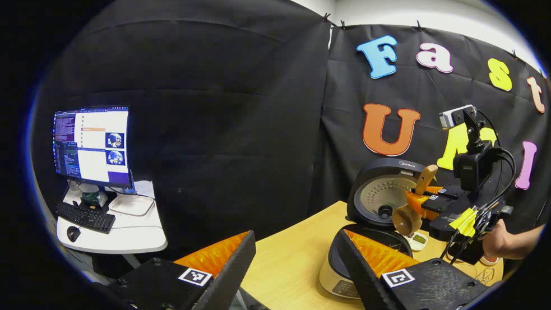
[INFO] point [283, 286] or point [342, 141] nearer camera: Point [283, 286]
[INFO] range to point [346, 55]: 91 cm
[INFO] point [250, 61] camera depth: 73 cm
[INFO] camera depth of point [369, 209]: 42 cm
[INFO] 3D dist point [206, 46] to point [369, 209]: 91 cm
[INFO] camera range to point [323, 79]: 98 cm
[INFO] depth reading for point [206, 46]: 59 cm
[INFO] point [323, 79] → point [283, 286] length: 115 cm
